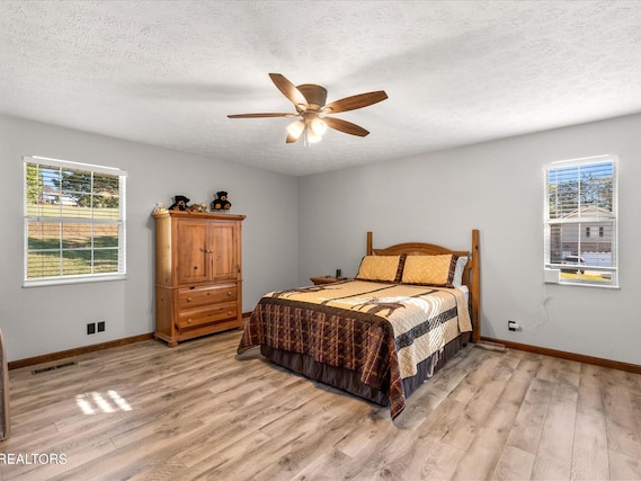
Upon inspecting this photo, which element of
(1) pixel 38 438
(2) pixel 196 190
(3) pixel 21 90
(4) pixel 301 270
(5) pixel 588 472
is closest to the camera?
(5) pixel 588 472

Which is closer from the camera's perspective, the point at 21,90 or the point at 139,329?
the point at 21,90

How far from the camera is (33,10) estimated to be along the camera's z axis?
1796 mm

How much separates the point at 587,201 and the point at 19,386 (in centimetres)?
568

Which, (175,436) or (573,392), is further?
(573,392)

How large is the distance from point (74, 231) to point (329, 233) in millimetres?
3499

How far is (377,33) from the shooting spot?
6.43ft

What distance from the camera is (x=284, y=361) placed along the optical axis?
331 centimetres

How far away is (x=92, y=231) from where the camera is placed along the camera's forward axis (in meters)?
3.87

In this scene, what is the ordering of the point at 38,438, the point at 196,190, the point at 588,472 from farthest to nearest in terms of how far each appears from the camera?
the point at 196,190 > the point at 38,438 > the point at 588,472

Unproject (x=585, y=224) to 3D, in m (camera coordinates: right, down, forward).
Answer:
(2.77, -0.16, 3.43)

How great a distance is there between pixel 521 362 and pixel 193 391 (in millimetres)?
3228

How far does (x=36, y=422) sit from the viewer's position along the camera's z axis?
2365 millimetres

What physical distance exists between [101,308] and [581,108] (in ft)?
17.7

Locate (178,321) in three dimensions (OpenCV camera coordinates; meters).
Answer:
(-1.70, 0.98, 4.01)

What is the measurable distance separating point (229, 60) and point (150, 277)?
121 inches

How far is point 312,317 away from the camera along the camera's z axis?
3034 millimetres

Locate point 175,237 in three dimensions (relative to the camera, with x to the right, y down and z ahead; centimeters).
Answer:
(-175, -4, 402)

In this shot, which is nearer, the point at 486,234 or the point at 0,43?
the point at 0,43

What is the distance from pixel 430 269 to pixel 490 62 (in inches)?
95.3

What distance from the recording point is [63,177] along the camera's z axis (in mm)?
3658

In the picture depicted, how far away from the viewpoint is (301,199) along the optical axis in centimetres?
615

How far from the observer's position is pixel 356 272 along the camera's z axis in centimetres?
535
